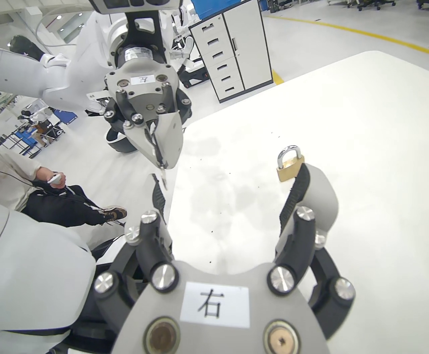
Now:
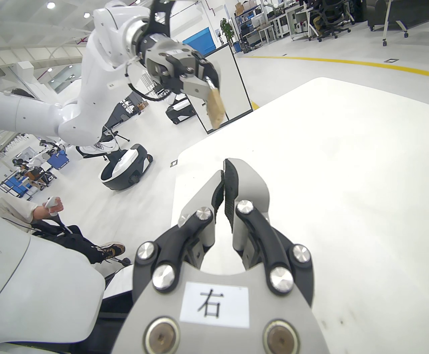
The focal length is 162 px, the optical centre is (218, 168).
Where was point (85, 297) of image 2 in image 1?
[73, 279]
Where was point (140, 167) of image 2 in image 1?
hidden
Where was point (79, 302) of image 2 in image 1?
[66, 285]
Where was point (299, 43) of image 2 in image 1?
[336, 9]
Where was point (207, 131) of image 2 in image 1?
[219, 100]
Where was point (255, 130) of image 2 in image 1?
[283, 109]
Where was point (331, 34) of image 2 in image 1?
[374, 4]
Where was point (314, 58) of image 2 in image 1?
[352, 28]
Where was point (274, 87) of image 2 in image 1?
[301, 57]
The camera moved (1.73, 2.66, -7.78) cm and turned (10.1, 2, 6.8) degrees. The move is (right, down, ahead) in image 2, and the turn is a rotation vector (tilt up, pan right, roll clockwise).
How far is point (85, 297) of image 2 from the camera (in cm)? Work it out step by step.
Same point in image 1: (73, 279)
Lens distortion: too large to triangulate
Depth by eye ≈ 31.8 cm
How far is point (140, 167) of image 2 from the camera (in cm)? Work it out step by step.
Same point in image 1: hidden, so can't triangulate
Depth by eye ≈ 226.6 cm
